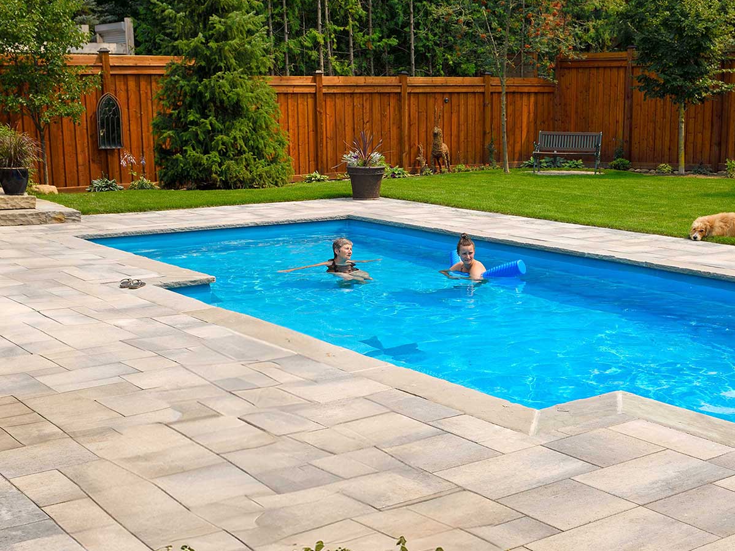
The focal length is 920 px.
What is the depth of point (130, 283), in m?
7.965
